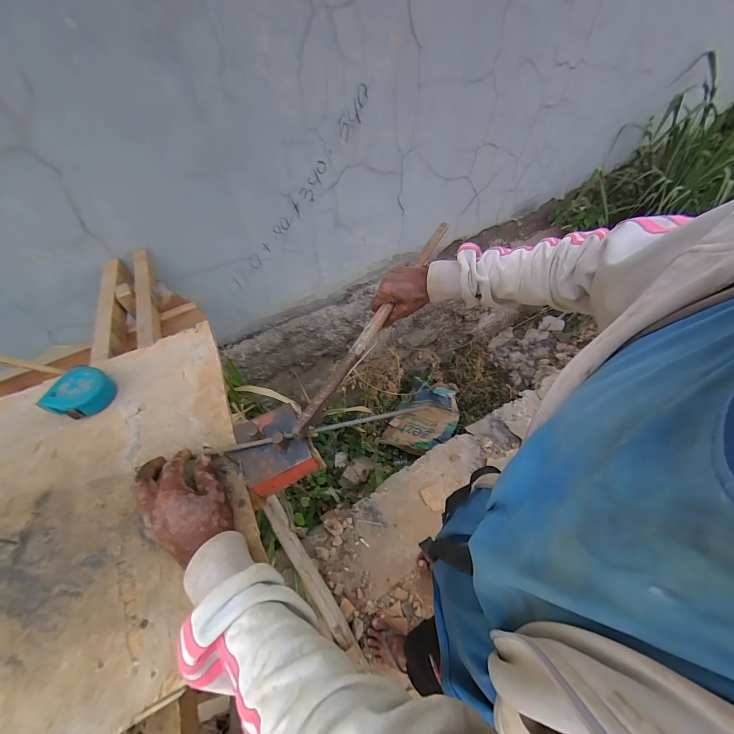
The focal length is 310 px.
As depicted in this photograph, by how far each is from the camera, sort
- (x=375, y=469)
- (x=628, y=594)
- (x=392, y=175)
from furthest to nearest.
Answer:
(x=375, y=469)
(x=392, y=175)
(x=628, y=594)

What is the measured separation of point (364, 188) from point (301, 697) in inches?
52.64

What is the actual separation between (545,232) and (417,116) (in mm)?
1463

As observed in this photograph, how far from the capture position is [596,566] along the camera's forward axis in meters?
0.155

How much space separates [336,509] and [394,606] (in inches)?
29.04

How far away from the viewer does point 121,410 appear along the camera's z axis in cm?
48.7

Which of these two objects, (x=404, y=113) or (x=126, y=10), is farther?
(x=404, y=113)

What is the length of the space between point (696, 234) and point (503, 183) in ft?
5.343

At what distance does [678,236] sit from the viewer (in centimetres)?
28.0

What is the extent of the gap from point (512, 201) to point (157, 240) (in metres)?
1.761

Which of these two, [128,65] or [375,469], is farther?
[375,469]

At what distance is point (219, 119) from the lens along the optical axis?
784 millimetres

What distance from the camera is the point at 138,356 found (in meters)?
0.544

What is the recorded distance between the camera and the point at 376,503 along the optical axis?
4.365 ft

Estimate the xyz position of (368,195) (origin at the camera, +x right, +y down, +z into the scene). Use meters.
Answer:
(0.004, -0.679, 1.221)

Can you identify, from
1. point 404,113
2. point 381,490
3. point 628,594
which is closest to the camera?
point 628,594

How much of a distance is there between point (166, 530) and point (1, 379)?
0.772 m

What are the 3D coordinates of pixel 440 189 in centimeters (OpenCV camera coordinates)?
(33.7, -81.3, 141.2)

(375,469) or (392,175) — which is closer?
(392,175)

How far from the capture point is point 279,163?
940 millimetres

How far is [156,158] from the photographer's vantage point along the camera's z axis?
2.553 ft

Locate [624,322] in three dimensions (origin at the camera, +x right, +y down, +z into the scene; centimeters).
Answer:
(20.8, -3.6, 24.9)

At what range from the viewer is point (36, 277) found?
0.827m
